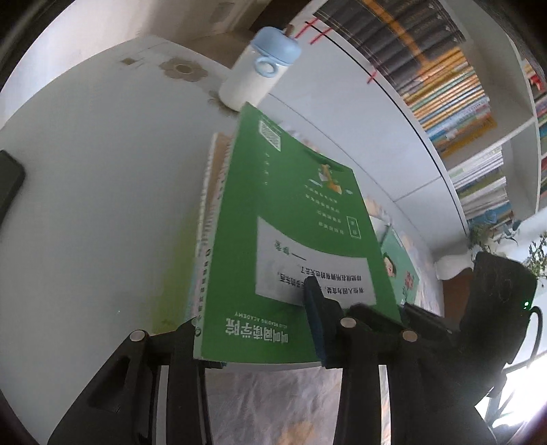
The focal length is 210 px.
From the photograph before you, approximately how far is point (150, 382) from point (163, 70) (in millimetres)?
367

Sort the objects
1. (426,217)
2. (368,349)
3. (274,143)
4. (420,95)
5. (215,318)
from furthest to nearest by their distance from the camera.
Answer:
(426,217), (420,95), (274,143), (215,318), (368,349)

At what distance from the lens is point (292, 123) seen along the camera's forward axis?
35.0 centimetres

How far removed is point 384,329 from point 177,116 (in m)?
0.287

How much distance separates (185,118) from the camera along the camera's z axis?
0.211 metres

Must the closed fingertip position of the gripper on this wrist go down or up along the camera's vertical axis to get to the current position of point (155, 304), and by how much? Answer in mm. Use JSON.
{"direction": "down", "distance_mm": 22}

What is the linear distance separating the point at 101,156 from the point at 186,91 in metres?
0.159

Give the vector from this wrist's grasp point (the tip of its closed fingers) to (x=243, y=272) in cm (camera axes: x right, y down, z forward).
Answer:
(-1.4, -1.3, -2.9)

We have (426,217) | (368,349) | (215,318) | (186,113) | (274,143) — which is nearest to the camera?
(368,349)

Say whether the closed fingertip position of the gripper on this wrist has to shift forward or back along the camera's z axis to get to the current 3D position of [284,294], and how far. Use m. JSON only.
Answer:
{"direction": "back", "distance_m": 0.021}

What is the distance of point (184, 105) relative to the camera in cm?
21.9

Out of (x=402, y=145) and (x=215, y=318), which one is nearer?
(x=215, y=318)

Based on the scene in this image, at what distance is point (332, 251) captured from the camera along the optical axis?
6.01 inches

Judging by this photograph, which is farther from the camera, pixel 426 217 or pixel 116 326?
pixel 426 217

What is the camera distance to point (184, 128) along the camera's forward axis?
206 millimetres

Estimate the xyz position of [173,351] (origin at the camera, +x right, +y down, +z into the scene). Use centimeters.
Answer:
(-3.8, 4.8, 6.5)

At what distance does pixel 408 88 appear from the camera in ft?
0.993

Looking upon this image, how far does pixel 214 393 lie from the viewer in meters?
0.121

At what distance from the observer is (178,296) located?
14.4 cm

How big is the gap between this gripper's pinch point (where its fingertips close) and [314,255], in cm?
3.4

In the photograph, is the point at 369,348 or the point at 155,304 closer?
the point at 369,348

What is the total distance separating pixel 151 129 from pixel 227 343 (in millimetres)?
216

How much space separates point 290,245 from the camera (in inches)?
5.20

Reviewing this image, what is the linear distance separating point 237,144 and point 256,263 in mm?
91

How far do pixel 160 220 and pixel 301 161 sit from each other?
13.9 centimetres

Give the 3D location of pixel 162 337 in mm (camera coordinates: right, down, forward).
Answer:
(-48, 48, 73)

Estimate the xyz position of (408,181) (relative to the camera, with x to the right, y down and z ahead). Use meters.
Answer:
(0.356, -0.122, 0.456)
